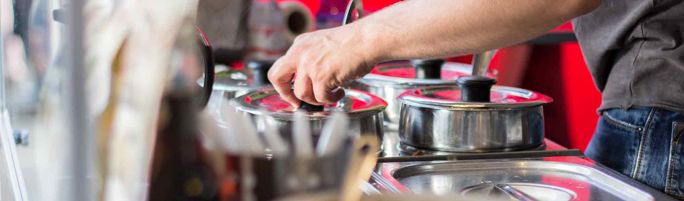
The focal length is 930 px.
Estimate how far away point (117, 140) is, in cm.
62.0
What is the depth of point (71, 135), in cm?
58.7
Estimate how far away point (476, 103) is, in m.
1.17
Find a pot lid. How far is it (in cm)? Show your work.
Pixel: (286, 110)
Endpoints: (230, 105), (386, 106)
Size in the image = sqrt((386 - 230)^2 + (106 - 105)^2) = 156 px
True size: about 20.0 cm
Distance = focal length * true size / size in the image = 930 * 20.0 / 156 = 119.2 cm
